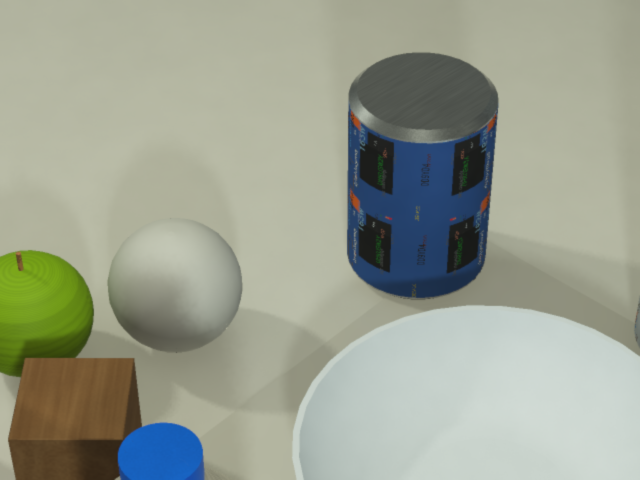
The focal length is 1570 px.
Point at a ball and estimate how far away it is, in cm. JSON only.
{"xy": [175, 285], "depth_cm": 74.7}
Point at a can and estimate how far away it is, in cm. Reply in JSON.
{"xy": [420, 174], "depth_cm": 76.0}
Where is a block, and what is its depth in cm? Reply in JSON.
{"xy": [73, 418], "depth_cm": 68.8}
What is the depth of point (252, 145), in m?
0.922
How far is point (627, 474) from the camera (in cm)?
71.2
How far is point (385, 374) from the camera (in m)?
0.744
